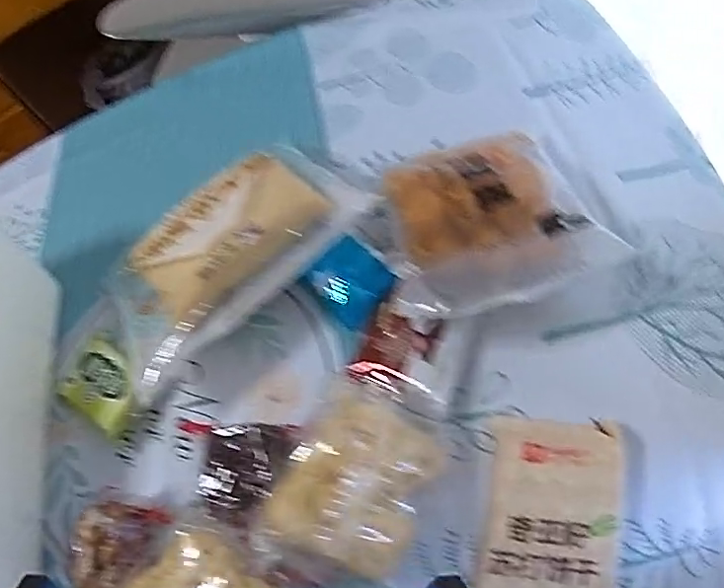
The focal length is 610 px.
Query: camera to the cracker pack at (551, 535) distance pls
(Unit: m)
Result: 0.220 meters, roughly.
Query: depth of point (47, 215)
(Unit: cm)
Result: 43.2 centimeters, roughly.
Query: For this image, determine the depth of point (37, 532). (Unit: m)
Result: Estimated at 0.280 meters.
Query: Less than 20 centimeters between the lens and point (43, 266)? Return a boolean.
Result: False
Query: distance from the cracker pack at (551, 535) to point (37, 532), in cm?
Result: 26.8 centimeters or so.
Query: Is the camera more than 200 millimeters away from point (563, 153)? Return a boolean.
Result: True
